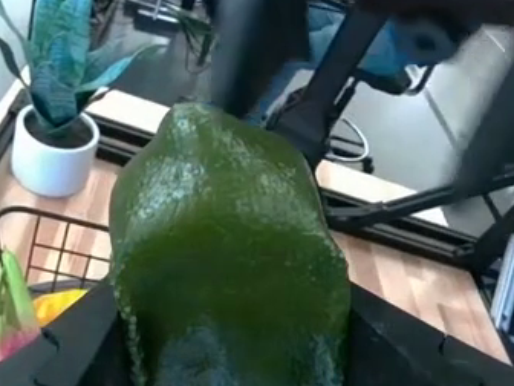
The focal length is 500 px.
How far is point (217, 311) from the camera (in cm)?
8.4
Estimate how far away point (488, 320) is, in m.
0.708
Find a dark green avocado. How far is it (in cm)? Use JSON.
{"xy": [224, 290], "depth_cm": 8.3}
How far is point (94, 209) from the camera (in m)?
0.612
